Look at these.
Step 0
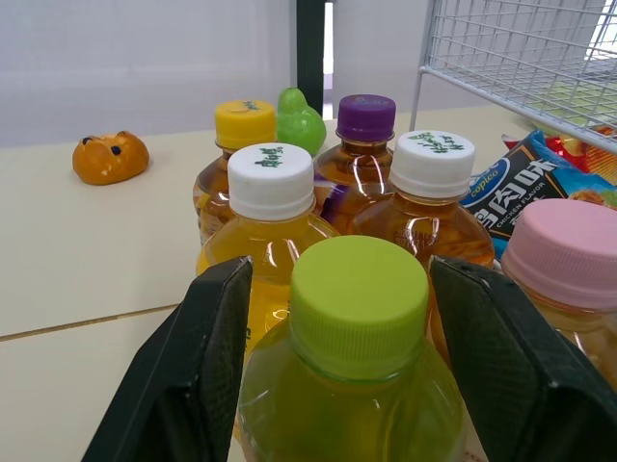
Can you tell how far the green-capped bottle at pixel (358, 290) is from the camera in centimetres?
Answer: 7.5
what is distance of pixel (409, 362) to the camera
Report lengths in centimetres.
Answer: 7.8
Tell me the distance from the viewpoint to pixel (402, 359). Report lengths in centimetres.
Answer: 7.5
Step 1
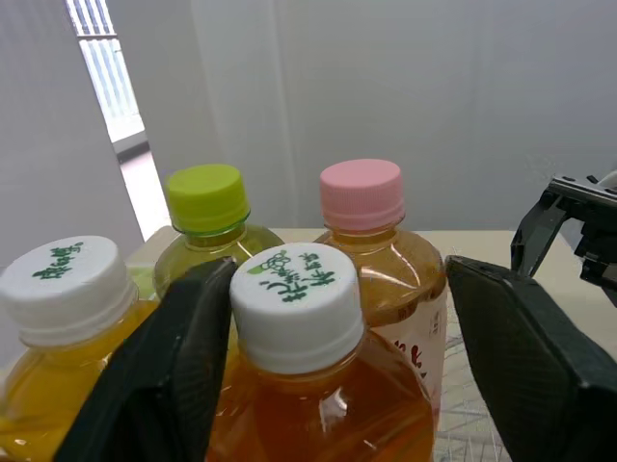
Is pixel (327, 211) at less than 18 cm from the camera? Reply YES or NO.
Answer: YES
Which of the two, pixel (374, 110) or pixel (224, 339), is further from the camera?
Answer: pixel (374, 110)
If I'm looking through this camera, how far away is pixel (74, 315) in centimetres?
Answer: 9.4
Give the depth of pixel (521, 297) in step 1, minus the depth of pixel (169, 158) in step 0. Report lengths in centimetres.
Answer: -43.3
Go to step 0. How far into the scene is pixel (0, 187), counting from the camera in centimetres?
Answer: 44.4
